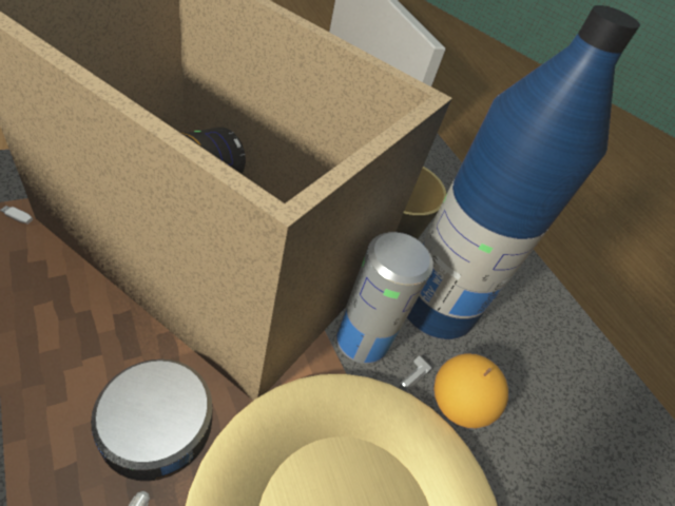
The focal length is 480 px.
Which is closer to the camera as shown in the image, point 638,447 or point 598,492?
point 598,492

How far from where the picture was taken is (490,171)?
1.164 feet

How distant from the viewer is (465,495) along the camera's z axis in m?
0.383

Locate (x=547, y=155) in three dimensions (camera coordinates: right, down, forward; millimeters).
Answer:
(141, -66, 323)

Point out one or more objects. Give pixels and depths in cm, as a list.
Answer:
- bottle (521,174): 33.9 cm
- plug (17,214): 48.2 cm
- hex key (416,373): 45.3 cm
- can (152,420): 35.1 cm

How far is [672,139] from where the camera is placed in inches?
88.79

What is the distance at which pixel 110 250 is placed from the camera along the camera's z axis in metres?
0.416

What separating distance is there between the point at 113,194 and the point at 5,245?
0.642ft

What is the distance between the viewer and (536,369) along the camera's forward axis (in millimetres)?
493

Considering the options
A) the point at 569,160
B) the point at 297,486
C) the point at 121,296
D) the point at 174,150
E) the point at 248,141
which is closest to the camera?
the point at 174,150

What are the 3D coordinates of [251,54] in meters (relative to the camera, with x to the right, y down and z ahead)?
(-0.081, -0.187, 0.453)

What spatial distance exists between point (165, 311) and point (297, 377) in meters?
0.131

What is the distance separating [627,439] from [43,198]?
0.595 meters

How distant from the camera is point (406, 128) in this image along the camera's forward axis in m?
0.332

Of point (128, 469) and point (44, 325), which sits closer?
point (128, 469)

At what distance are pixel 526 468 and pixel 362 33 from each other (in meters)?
1.560

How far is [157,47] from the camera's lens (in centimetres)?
48.0

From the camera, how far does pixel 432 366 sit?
471 millimetres
